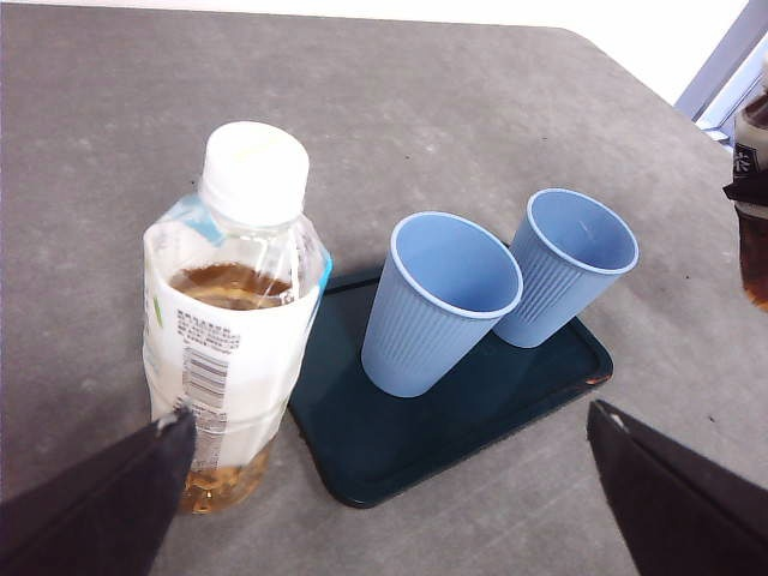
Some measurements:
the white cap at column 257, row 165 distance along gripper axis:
0.055 m
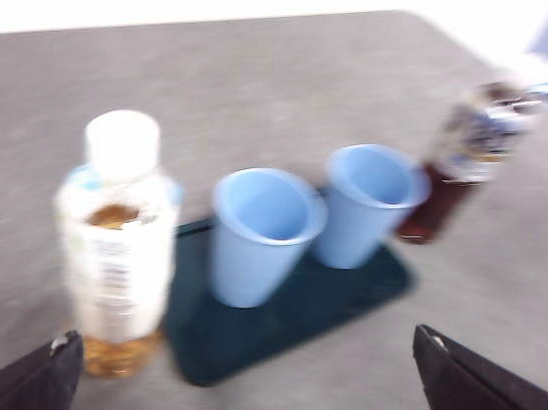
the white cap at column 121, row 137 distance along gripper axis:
0.118 m
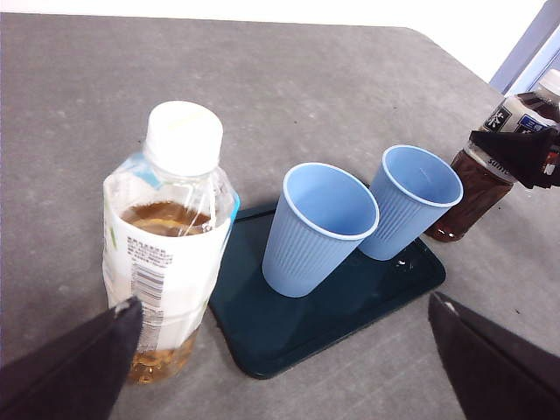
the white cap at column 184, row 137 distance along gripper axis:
0.053 m
